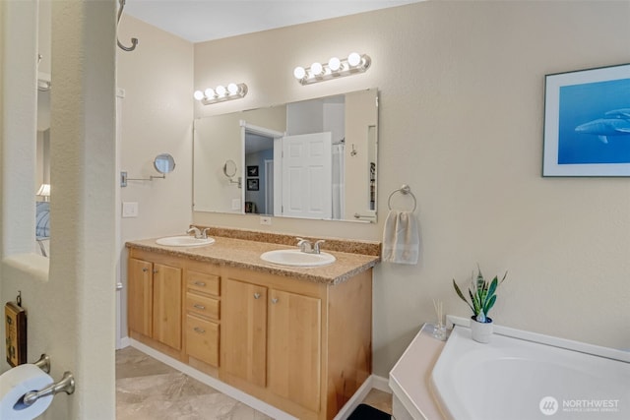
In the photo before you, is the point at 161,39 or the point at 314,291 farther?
the point at 161,39

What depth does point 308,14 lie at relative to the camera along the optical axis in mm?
2385

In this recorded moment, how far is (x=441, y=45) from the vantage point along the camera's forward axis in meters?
2.01

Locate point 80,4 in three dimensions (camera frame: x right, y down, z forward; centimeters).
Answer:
(-44, -38, 63)

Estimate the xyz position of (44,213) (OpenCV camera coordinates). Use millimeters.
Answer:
(-1010, 15, 1253)

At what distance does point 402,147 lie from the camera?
2.15 metres

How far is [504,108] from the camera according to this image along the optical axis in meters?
1.85

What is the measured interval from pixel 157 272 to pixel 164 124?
1.28 m

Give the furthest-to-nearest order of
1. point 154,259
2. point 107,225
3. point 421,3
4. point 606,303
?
1. point 154,259
2. point 421,3
3. point 606,303
4. point 107,225

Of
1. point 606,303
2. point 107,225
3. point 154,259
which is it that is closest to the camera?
point 107,225

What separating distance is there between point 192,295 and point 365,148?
1.54m

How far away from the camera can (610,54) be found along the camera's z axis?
1.61 meters

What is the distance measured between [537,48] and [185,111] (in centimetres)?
269

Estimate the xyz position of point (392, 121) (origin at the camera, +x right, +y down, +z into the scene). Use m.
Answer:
(0.50, -0.58, 2.18)

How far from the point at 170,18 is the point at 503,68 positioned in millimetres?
2364

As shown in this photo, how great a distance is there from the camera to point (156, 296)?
251 cm

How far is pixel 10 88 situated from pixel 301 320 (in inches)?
58.0

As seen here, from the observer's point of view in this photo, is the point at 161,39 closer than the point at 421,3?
No

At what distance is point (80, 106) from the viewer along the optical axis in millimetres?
625

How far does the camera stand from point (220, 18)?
254 cm

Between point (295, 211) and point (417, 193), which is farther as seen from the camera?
point (295, 211)

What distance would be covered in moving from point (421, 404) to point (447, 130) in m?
1.47

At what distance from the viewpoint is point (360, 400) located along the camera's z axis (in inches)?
81.8
